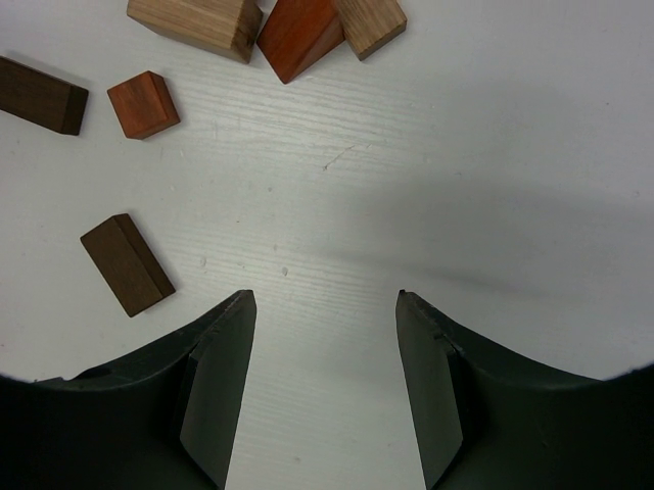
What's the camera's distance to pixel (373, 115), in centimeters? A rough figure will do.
22

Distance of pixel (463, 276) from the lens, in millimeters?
233

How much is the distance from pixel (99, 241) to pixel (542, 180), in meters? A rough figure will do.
0.26

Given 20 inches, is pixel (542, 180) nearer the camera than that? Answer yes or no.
yes

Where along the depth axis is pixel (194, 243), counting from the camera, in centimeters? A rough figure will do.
25

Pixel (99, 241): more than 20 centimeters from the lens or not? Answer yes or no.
yes

